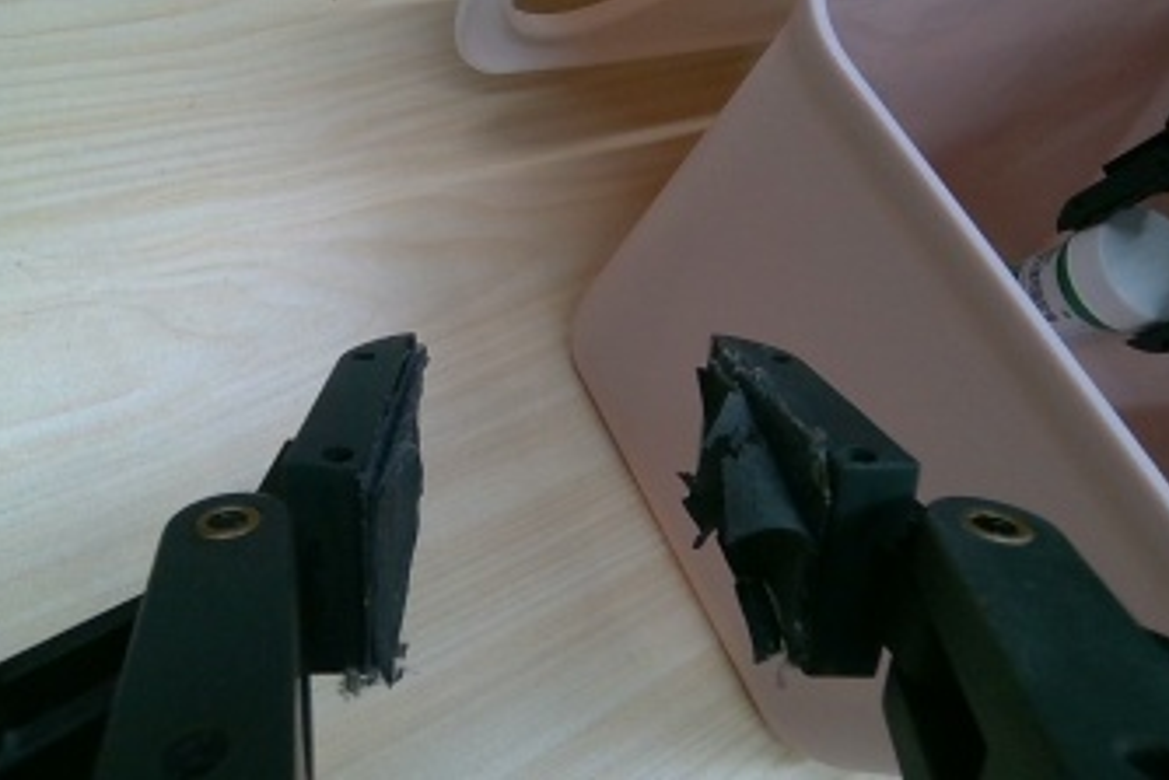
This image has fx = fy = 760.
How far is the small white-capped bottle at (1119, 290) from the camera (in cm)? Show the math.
Actual size ≈ 3.6 cm
Edges: (1090, 229), (1138, 331)
Apparent size = √((1138 - 1090)² + (331 - 229)²) = 113 px
Depth = focal length · actual size / apparent size = 760 · 3.6 / 113 = 24.2 cm
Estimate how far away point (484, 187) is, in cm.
25.4
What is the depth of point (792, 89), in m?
0.134
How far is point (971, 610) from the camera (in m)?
0.061
